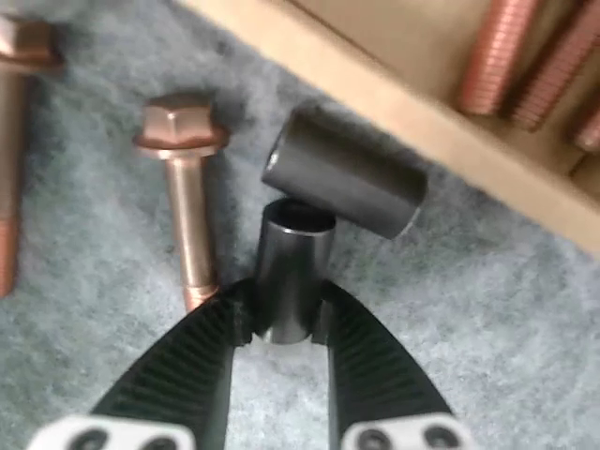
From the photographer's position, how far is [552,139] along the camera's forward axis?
98 mm

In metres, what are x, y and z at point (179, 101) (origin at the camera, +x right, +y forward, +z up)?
(-0.027, 0.087, 0.025)

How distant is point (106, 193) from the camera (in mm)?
104

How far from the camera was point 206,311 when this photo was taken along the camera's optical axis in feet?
0.336

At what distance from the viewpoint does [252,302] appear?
10.9 centimetres

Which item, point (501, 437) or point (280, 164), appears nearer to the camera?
point (280, 164)

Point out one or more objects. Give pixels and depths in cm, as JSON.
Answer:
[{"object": "box wall", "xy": [412, 117], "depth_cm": 5.8}, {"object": "black sleeve", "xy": [292, 267], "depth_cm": 9.6}]

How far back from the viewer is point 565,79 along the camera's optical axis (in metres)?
0.085

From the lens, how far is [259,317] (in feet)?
0.355

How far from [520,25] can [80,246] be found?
11.2 centimetres

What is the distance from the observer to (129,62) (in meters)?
0.092

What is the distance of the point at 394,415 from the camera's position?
0.266ft

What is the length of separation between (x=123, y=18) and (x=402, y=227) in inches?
2.91

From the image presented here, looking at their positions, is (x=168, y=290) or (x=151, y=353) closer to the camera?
(x=151, y=353)

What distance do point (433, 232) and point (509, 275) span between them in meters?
0.024

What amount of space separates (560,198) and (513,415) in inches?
3.87

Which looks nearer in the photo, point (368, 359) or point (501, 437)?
point (368, 359)

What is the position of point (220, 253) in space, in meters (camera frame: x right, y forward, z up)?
(-0.023, 0.109, -0.007)
